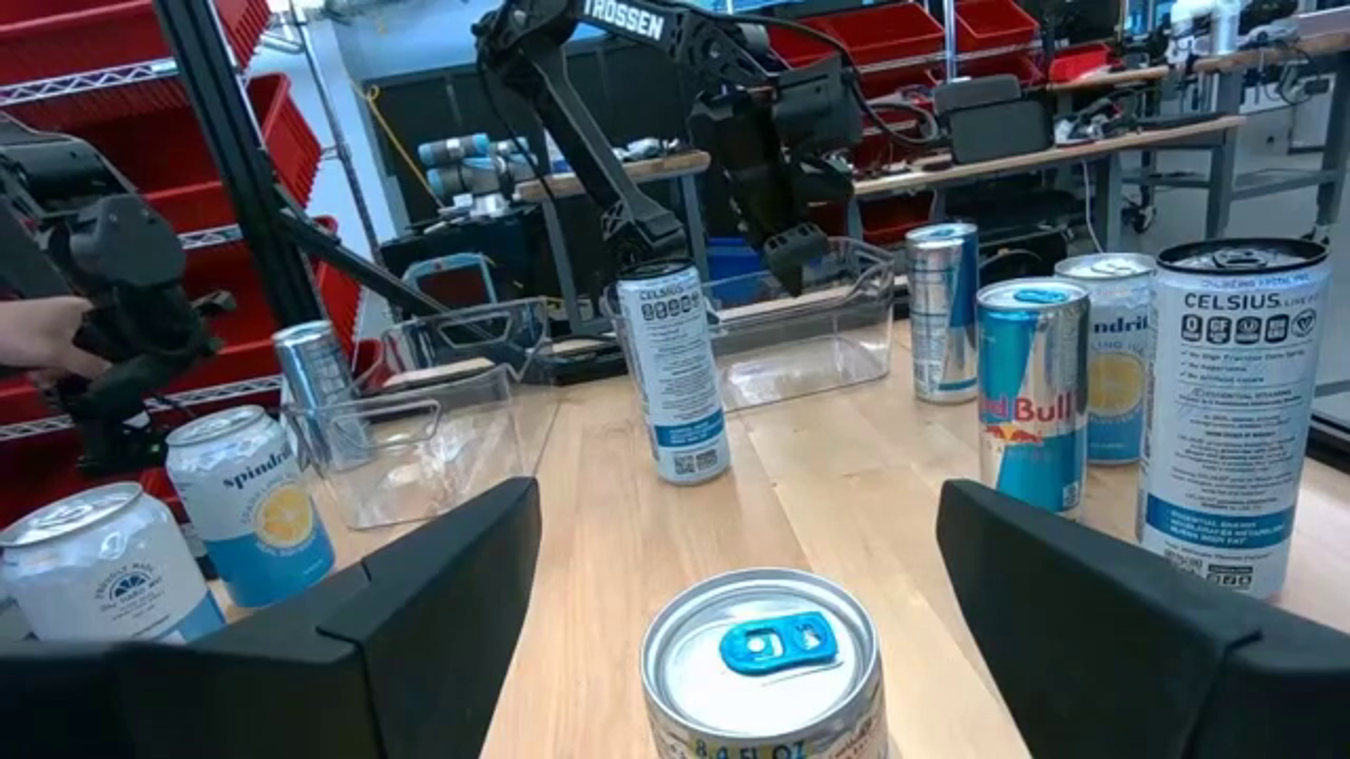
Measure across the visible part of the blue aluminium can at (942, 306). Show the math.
Real size: about 14.0 cm
Opposite edges: (942, 224), (942, 401)
Apparent size = 401 - 224 = 177 px
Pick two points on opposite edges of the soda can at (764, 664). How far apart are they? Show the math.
Real size: about 6.3 cm
Opposite edges: (642, 664), (880, 664)
Apparent size = 880 - 642 = 238 px
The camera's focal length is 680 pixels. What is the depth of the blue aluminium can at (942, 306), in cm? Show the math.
Depth = focal length * real size / apparent size = 680 * 14.0 / 177 = 53.8 cm
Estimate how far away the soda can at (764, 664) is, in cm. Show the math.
Depth = focal length * real size / apparent size = 680 * 6.3 / 238 = 18.0 cm
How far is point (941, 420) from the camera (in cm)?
52.8
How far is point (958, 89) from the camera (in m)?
3.045
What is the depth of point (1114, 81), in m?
2.954
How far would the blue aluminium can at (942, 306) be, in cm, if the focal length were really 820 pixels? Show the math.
Depth = focal length * real size / apparent size = 820 * 14.0 / 177 = 64.9 cm
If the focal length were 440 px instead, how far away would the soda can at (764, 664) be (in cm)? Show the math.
Depth = focal length * real size / apparent size = 440 * 6.3 / 238 = 11.6 cm
